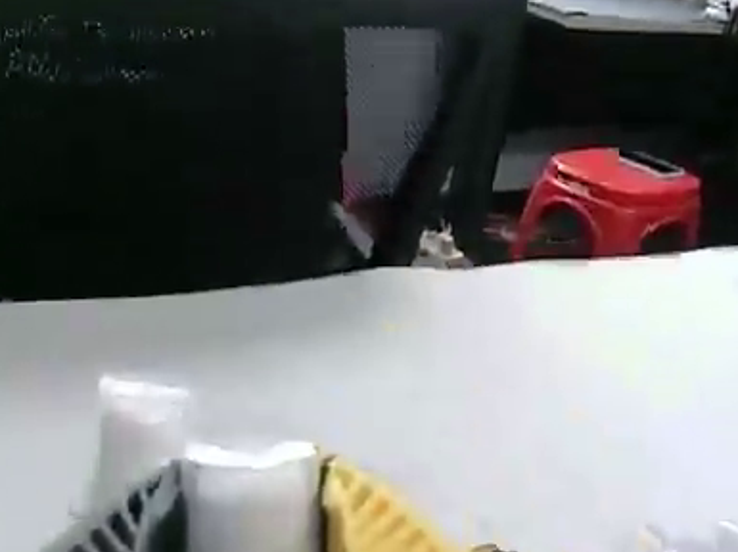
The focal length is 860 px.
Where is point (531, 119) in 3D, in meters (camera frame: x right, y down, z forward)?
(0.314, -0.303, 1.739)

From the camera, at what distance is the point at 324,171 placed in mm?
572

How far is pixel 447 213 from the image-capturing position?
1600mm

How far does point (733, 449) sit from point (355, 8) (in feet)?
0.918

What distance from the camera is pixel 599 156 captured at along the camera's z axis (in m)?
1.576

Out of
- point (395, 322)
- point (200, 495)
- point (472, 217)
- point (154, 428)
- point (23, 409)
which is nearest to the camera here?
point (200, 495)

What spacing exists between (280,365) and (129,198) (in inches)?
7.19

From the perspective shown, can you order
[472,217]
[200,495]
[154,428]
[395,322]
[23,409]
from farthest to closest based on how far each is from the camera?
1. [472,217]
2. [395,322]
3. [23,409]
4. [154,428]
5. [200,495]

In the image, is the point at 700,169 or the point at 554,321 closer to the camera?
the point at 554,321

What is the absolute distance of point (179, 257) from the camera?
0.576 meters

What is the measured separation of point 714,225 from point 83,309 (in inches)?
54.65

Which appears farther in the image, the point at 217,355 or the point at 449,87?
the point at 449,87

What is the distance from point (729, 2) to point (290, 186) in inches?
54.72

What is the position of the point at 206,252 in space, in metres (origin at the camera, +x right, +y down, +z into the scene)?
(-0.111, -0.017, 0.582)

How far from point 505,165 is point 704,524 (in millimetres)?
1429

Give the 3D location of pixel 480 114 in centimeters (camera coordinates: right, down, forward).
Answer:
(7.1, -10.4, 57.0)

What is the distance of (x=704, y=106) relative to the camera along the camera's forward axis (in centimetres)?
183.6

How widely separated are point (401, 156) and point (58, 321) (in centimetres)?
26.2

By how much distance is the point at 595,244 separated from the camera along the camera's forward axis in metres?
1.505

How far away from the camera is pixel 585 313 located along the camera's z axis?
50.1 centimetres

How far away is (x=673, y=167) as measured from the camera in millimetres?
1541

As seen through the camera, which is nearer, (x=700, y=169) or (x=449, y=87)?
(x=449, y=87)

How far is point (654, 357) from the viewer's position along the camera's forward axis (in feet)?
1.537
